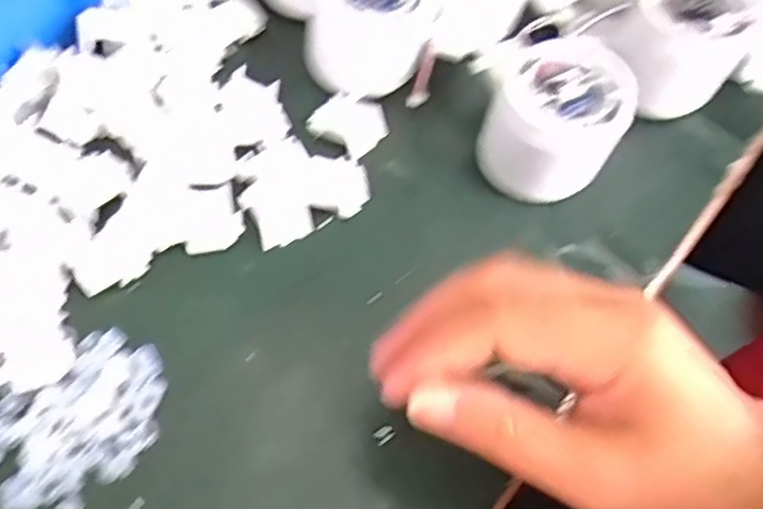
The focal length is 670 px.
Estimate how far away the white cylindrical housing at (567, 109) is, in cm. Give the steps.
Edges: (603, 44), (502, 194)
Real span ~ 8.5 cm
Span in pixels = sqrt((603 - 502)**2 + (194 - 44)**2) = 181 px
Depth = focal length * real span / span in pixels = 670 * 8.5 / 181 = 31.5 cm
